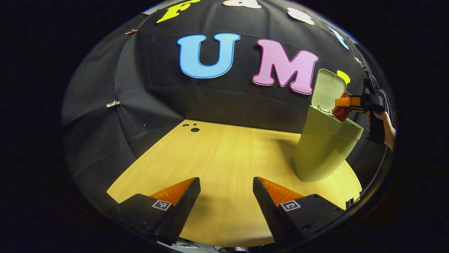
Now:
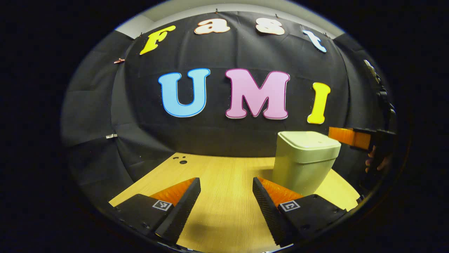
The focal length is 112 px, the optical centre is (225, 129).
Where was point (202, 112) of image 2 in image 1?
[226, 75]
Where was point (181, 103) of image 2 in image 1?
[202, 63]
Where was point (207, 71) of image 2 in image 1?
[237, 36]
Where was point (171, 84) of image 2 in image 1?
[193, 45]
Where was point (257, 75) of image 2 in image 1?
[289, 49]
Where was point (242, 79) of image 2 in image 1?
[274, 49]
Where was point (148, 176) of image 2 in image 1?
[156, 146]
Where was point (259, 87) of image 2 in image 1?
[290, 60]
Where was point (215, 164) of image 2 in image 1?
[231, 134]
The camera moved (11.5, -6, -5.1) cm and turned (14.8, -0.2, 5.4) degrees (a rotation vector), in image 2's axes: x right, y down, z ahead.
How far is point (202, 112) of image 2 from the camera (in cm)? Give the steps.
Same point in image 1: (226, 75)
Lens distortion: too large to triangulate
Estimated depth ≈ 64.1 cm
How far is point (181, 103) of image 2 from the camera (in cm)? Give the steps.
Same point in image 1: (202, 63)
Lens distortion: too large to triangulate
Estimated depth ≈ 62.0 cm
